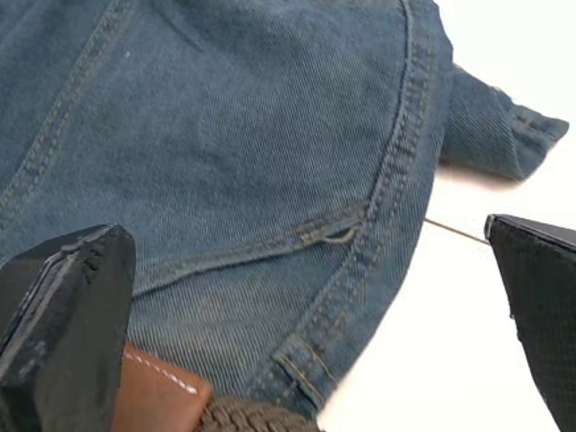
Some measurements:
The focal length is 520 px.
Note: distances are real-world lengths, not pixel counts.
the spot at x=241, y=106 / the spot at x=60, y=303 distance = 17 centimeters
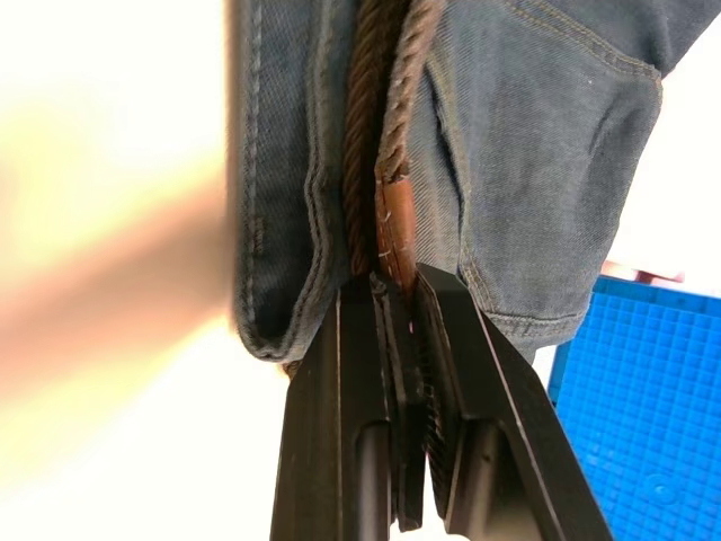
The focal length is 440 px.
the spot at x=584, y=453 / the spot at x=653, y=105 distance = 46 centimeters
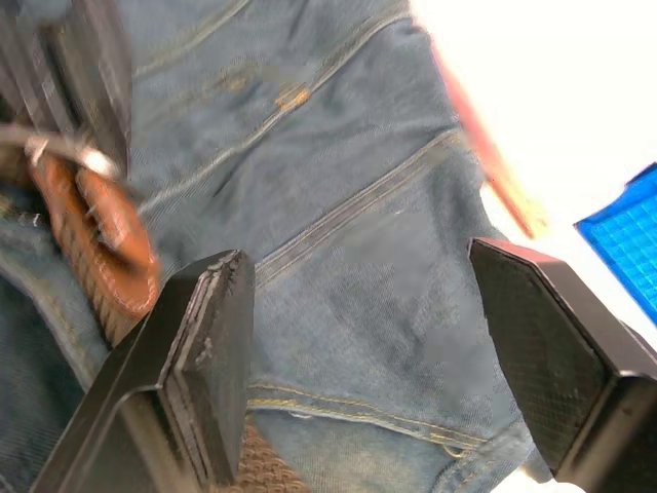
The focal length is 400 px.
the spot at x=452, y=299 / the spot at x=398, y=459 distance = 9 centimeters
